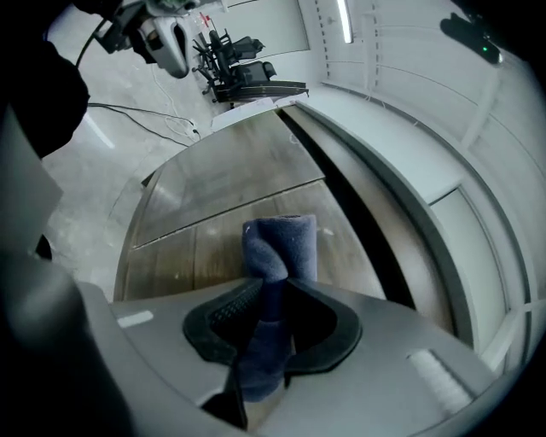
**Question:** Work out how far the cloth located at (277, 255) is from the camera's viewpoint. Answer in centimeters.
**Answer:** 10.6

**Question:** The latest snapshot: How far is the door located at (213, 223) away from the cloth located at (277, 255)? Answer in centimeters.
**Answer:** 11.4

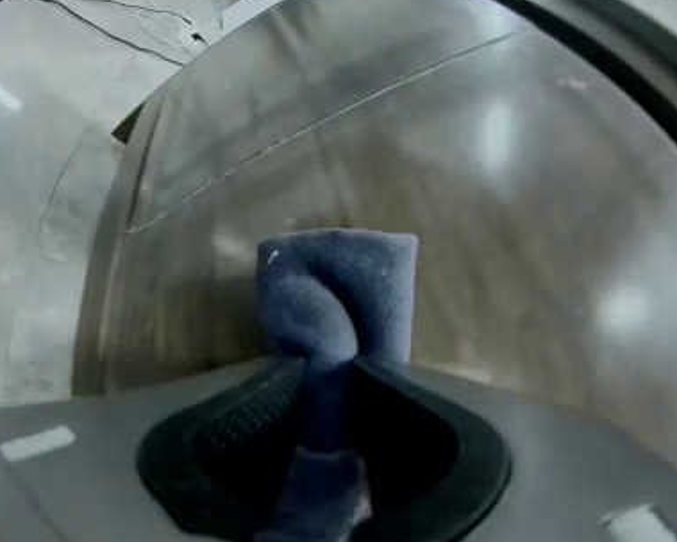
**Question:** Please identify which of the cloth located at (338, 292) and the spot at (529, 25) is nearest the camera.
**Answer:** cloth located at (338, 292)

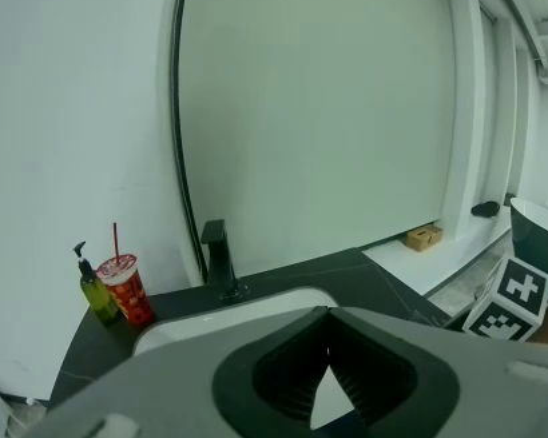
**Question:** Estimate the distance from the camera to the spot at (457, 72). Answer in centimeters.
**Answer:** 73.8

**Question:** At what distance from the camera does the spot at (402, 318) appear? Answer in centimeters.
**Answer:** 32.3

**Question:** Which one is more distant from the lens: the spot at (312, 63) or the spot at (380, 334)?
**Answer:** spot at (312, 63)

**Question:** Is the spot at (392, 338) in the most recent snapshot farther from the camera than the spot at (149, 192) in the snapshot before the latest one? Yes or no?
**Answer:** No

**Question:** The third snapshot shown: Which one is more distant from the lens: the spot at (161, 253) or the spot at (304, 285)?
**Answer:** spot at (161, 253)

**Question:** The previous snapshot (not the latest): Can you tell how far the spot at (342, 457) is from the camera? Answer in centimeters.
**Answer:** 10.8

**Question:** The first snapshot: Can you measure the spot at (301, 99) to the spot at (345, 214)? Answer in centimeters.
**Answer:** 188.3

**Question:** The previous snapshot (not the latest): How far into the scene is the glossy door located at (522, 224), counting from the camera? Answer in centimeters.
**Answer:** 11.5

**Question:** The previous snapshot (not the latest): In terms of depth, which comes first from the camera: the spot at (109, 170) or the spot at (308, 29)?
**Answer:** spot at (308, 29)

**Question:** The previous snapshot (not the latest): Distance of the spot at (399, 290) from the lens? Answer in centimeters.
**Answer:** 11.3

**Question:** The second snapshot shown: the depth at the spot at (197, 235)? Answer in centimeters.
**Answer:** 19.8

